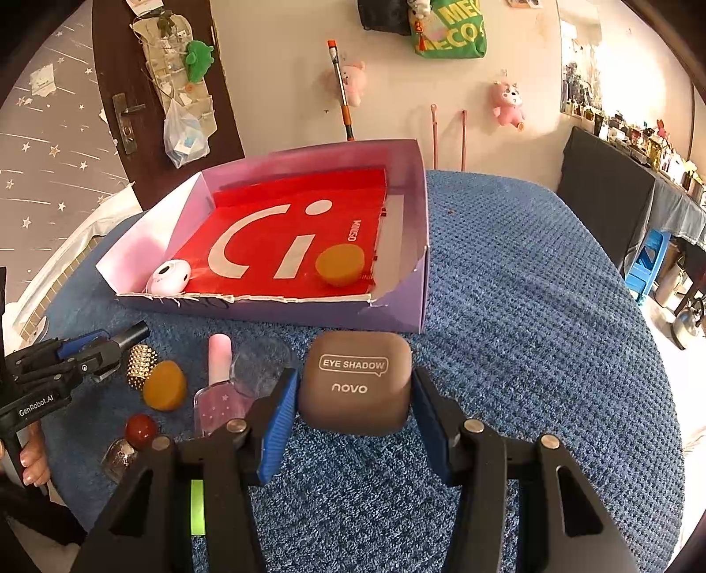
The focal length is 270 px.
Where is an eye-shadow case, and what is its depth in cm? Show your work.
Pixel: (355, 381)
Edges: (301, 379), (411, 386)
Size in pixels = √((411 − 301)² + (386 − 379)²) = 110 px
Physical size ≈ 4.7 cm
Distance from the camera = focal length × physical size ÷ size in pixels = 270 × 4.7 ÷ 110 = 11.5 cm
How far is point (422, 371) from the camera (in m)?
0.110
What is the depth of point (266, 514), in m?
0.104
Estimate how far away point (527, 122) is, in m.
0.900
